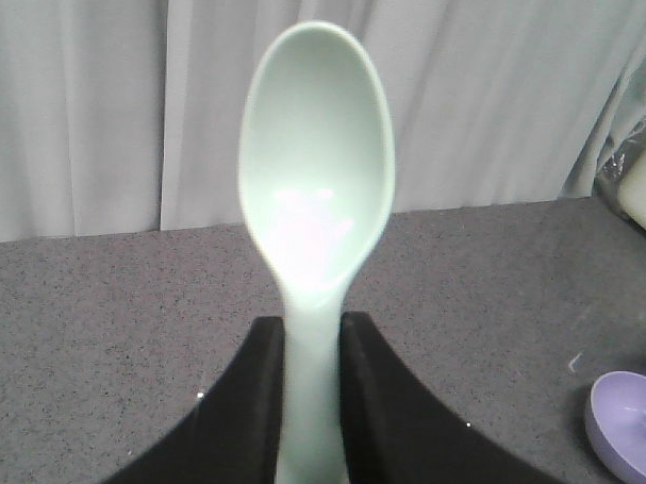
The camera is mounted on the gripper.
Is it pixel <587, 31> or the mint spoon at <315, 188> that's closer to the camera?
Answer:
mint spoon at <315, 188>
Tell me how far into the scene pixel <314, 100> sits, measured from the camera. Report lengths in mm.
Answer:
140
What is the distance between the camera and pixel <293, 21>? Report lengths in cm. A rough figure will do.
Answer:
58
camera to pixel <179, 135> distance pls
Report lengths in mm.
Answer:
629
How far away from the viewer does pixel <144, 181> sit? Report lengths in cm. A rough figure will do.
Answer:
68
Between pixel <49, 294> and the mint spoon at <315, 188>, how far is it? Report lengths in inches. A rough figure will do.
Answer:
23
